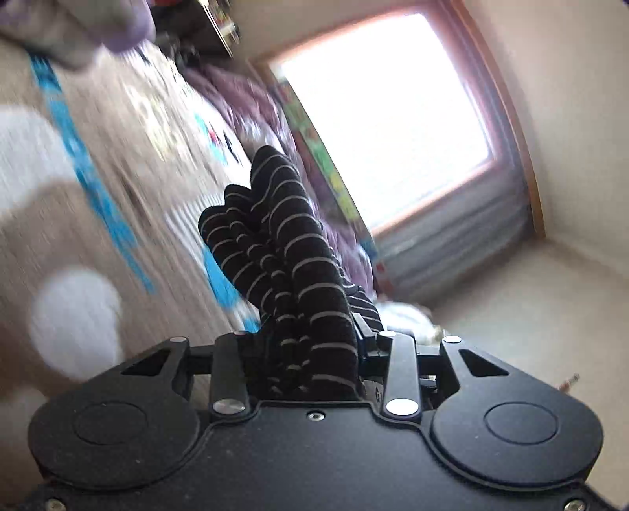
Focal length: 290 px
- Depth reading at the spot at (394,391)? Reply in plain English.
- The spot at (394,391) sits about 0.2 ft away.
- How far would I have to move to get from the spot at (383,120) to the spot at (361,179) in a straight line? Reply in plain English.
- Roughly 1.6 ft.
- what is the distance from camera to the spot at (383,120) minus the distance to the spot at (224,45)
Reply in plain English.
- It's 1.8 ft farther away.
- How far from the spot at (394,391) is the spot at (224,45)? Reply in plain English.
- It's about 6.2 ft.
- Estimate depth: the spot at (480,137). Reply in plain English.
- I'd say 6.6 ft.
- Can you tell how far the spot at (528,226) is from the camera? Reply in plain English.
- Roughly 7.3 ft.
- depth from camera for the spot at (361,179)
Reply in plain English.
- The depth is 6.7 ft.
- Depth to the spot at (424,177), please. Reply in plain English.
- Depth: 6.9 ft.
